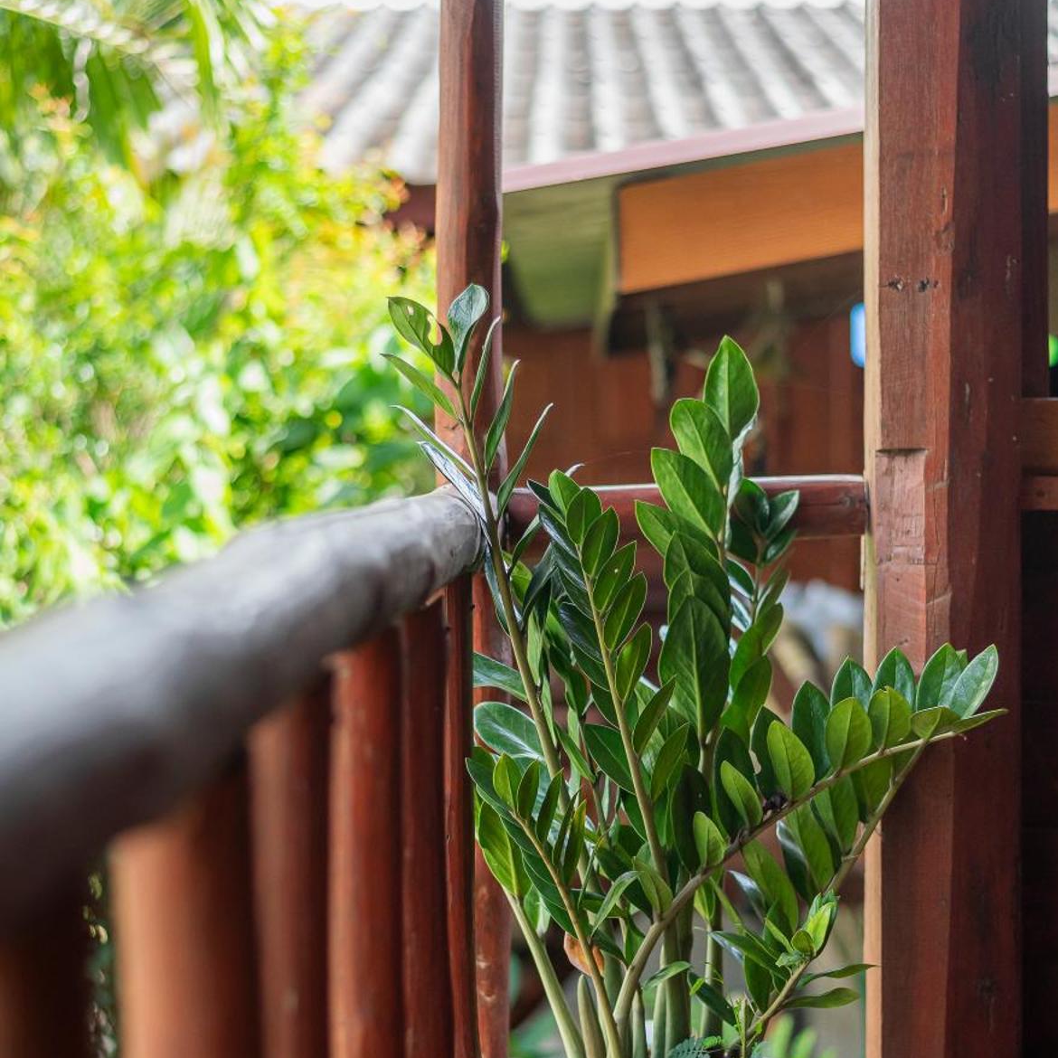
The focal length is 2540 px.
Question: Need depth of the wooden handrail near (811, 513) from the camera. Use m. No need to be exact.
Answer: 2.4m

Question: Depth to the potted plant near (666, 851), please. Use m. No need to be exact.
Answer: 2.3m

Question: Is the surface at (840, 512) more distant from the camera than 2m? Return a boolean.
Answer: true

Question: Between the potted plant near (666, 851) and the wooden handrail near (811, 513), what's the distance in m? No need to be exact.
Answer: 0.4m

